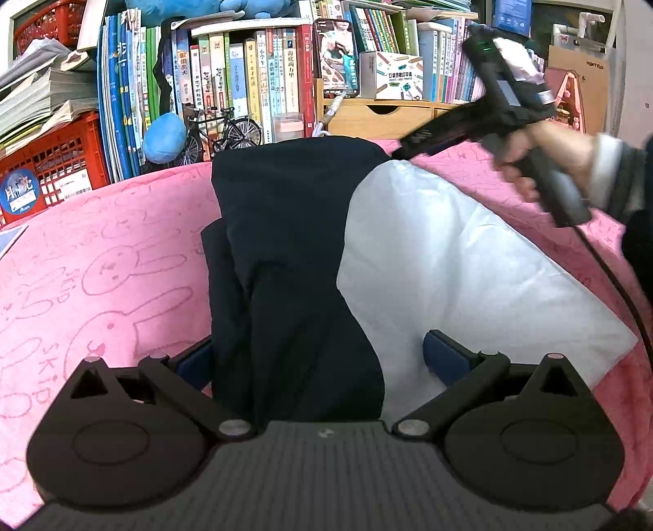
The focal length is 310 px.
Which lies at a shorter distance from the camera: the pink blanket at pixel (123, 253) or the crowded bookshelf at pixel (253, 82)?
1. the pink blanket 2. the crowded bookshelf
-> 1
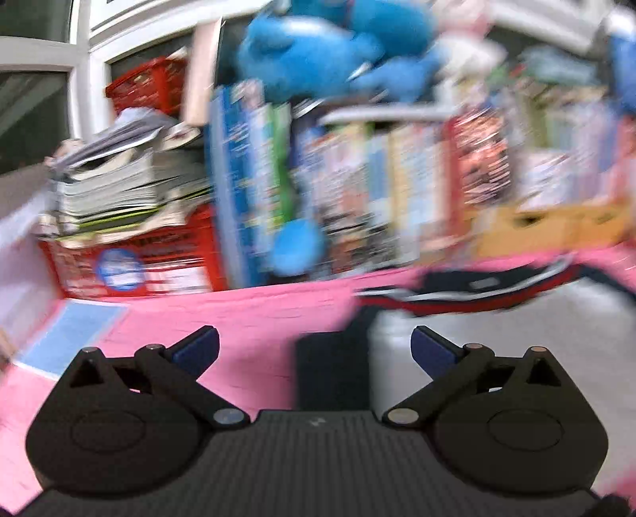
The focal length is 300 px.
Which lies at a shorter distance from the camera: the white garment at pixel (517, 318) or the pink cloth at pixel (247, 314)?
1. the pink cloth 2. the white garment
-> 2
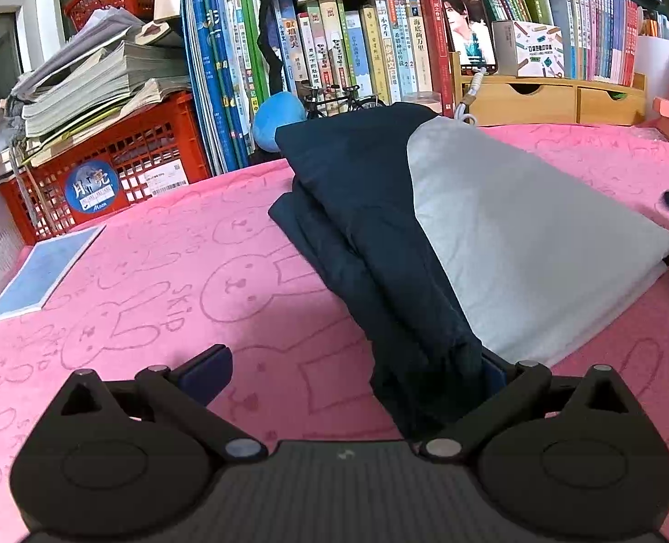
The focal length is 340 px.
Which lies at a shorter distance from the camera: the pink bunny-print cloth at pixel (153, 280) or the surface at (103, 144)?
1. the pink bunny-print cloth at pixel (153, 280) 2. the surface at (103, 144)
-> 1
